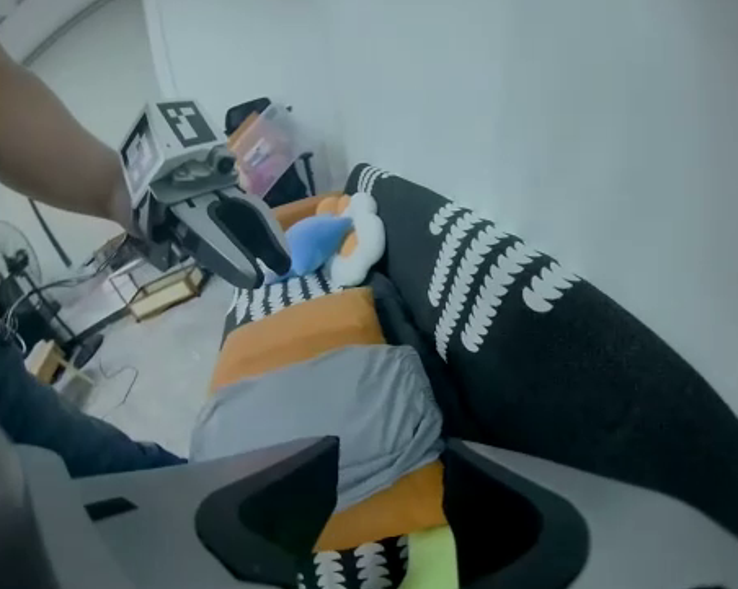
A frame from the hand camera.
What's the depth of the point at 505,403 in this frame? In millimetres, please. ~300 mm
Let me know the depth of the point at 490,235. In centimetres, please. ~35.6 cm
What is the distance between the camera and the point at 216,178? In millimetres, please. ~219 mm
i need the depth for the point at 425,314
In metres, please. ~0.524 m
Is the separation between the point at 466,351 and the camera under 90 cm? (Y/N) Y
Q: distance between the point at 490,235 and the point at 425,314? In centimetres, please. ~22.6 cm
